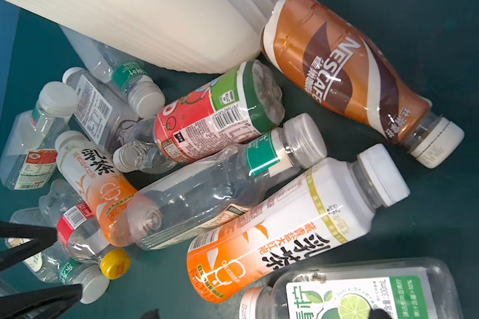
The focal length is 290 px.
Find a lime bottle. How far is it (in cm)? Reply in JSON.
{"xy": [308, 315], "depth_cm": 20.9}
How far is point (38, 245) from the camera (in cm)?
24.3
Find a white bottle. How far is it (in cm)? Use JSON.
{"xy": [28, 155], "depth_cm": 40.3}
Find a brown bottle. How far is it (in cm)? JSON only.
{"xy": [320, 51], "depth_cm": 20.8}
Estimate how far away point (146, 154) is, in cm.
31.7
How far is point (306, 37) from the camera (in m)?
0.212
